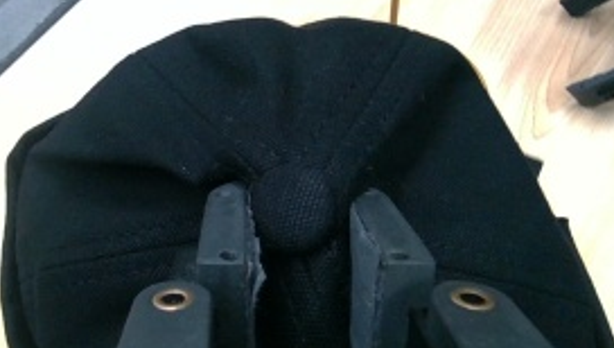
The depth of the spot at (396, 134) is twelve centimetres.
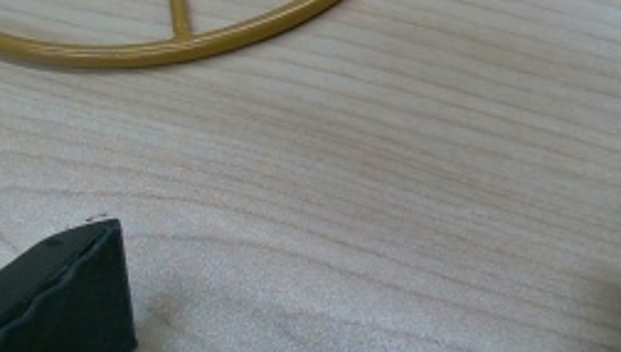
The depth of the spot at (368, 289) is nine centimetres.
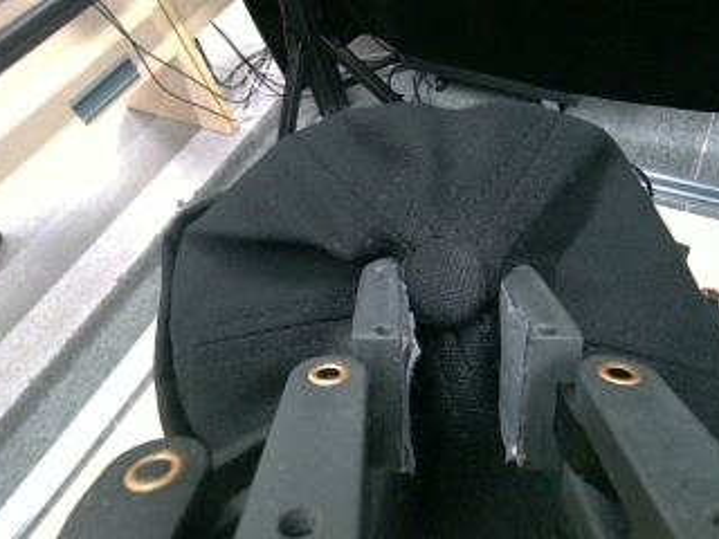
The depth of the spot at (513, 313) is eight centimetres.
